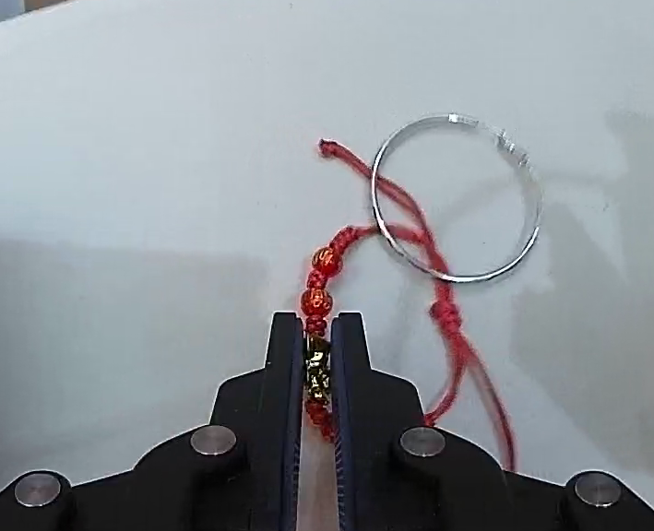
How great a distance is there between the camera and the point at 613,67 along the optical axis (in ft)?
0.580

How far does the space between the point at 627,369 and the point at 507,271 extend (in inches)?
1.88

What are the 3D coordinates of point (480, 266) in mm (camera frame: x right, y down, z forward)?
(41, 1, 150)

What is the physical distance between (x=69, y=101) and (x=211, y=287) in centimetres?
7.0

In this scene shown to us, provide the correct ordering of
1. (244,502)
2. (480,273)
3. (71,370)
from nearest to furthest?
(244,502) → (71,370) → (480,273)

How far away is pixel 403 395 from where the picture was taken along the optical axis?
9.3cm

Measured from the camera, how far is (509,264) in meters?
0.149

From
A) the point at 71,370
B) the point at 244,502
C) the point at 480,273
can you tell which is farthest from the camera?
the point at 480,273

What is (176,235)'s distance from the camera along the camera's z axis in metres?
0.142

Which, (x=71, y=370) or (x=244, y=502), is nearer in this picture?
(x=244, y=502)

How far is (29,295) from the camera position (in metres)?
0.132

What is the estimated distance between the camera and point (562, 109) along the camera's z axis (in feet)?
0.553

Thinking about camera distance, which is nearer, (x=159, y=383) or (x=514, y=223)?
(x=159, y=383)

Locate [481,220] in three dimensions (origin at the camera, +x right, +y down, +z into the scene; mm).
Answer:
(43, -12, 154)

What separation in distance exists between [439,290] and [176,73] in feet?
0.317

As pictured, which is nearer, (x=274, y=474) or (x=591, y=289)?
(x=274, y=474)

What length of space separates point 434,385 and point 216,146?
8.6cm

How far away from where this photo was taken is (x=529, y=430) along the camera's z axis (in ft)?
0.455

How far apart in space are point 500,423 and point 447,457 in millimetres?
72

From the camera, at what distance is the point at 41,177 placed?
140 millimetres

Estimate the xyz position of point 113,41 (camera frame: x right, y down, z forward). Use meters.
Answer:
(-0.066, -0.067, 0.155)

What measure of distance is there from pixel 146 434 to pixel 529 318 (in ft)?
0.337

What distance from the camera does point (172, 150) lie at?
0.148 m
